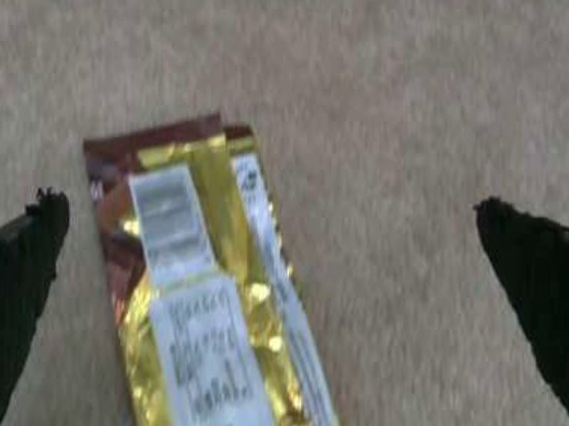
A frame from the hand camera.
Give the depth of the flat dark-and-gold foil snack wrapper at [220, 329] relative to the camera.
17.6 cm
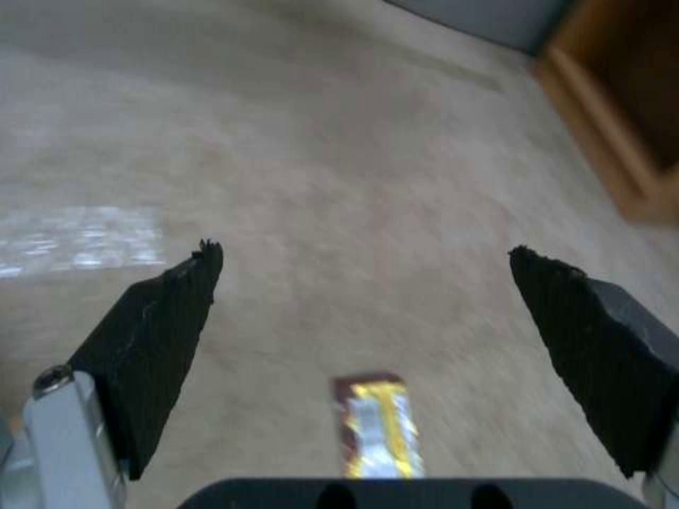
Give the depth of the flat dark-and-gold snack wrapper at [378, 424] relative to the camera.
31.2 cm
